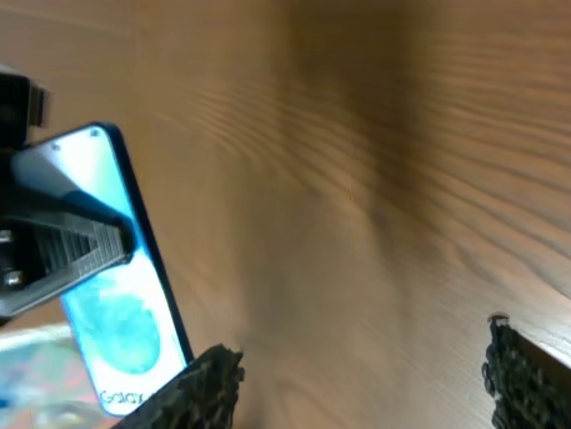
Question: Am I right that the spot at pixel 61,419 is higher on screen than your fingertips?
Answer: No.

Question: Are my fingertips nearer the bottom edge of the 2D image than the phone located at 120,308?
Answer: Yes.

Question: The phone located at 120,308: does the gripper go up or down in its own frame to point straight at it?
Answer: It's down.

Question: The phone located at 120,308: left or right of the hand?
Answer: For the phone located at 120,308, it's left.

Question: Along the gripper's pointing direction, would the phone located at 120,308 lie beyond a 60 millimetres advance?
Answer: Yes.

